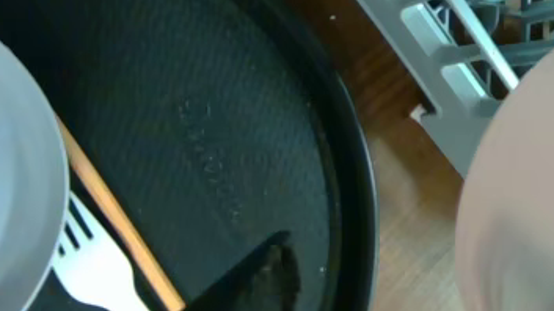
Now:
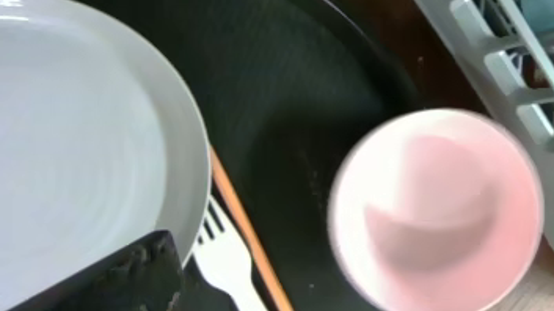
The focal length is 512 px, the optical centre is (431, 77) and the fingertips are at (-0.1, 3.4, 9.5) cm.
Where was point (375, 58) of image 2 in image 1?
[275, 19]
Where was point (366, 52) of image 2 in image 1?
[262, 12]
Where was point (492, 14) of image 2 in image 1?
out of view
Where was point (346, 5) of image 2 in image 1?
out of view
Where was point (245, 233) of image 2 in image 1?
[122, 234]
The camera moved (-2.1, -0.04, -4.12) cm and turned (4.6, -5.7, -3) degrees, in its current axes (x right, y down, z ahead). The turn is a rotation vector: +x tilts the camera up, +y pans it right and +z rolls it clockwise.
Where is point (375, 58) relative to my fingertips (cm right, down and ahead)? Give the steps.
Match in image 1: (275, 19)
Lens distortion: small
Without the rotation = (275, 19) rotated by (-4.6, 5.7, 3) degrees = (332, 55)
Parallax in x = 332 − 375 = -43 px
Pixels from centre = 332 − 431 = -99 px
Depth = (focal length × move right − pixels from centre × move ahead) ÷ parallax = (512 × (-2.1) − (-99) × (-4.12)) ÷ (-43) = (-1075.2 − 407.88) ÷ (-43) = -1483.08 ÷ (-43) = 34.5 cm
Right of the camera = (x − centre x) × depth ÷ focal length = (375 − 431) × 34.5 ÷ 512 = -3.8 cm
Down from the camera = (y − centre y) × depth ÷ focal length = (58 − 77) × 34.5 ÷ 512 = -1.3 cm
From the fingertips = (right, down, depth) − fingertips = (-3.8, -1.3, 34.5) − (-0.1, 3.4, 9.5) = (-3.7, -4.7, 25.0) cm
Between the fingers? no
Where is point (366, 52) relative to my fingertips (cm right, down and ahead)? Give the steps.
Match in image 1: (262, 12)
Lens distortion: small
Without the rotation = (262, 12) rotated by (-4.6, 5.7, 3) degrees = (320, 47)
Parallax in x = 320 − 366 = -46 px
Pixels from centre = 320 − 431 = -111 px
Depth = (focal length × move right − pixels from centre × move ahead) ÷ parallax = (512 × (-2.1) − (-111) × (-4.12)) ÷ (-46) = (-1075.2 − 457.32) ÷ (-46) = -1532.52 ÷ (-46) = 33.3 cm
Right of the camera = (x − centre x) × depth ÷ focal length = (366 − 431) × 33.3 ÷ 512 = -4.2 cm
Down from the camera = (y − centre y) × depth ÷ focal length = (52 − 77) × 33.3 ÷ 512 = -1.6 cm
From the fingertips = (right, down, depth) − fingertips = (-4.2, -1.6, 33.3) − (-0.1, 3.4, 9.5) = (-4.1, -5.0, 23.8) cm
Between the fingers? no
